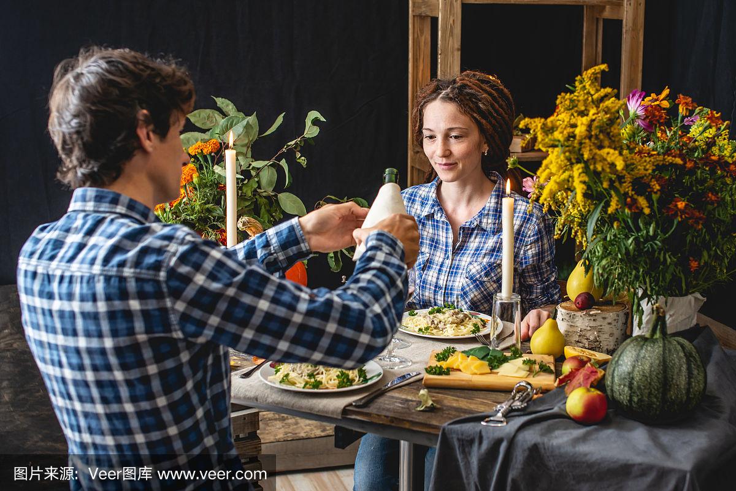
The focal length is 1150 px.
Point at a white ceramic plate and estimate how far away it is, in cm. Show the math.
Position in the image: (368, 368)
Endpoints: (261, 379), (382, 376)
Apparent span = sqrt((382 - 261)**2 + (379 - 376)**2) = 121 px
Physical span ~ 25.8 cm
Distance = focal length * physical span / apparent span = 1150 * 25.8 / 121 = 245.2 cm
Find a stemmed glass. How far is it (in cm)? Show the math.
Position in the image: (397, 342)
Endpoints: (391, 369), (413, 268)
Apparent span = sqrt((413 - 391)**2 + (369 - 268)**2) = 103 px
Physical span ~ 22.9 cm
Distance = focal length * physical span / apparent span = 1150 * 22.9 / 103 = 255.7 cm
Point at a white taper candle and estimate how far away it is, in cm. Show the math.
Position in the image: (507, 243)
Endpoints: (507, 180), (507, 296)
Apparent span = 296 - 180 = 116 px
Physical span ~ 25.2 cm
Distance = focal length * physical span / apparent span = 1150 * 25.2 / 116 = 249.8 cm
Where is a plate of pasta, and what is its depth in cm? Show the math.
Position in the image: (320, 377)
Endpoints: (258, 374), (380, 377)
Apparent span = sqrt((380 - 258)**2 + (377 - 374)**2) = 122 px
Physical span ~ 25.5 cm
Distance = focal length * physical span / apparent span = 1150 * 25.5 / 122 = 240.4 cm
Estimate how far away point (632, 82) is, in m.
3.961
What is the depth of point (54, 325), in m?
1.964
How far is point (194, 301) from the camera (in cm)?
190.5
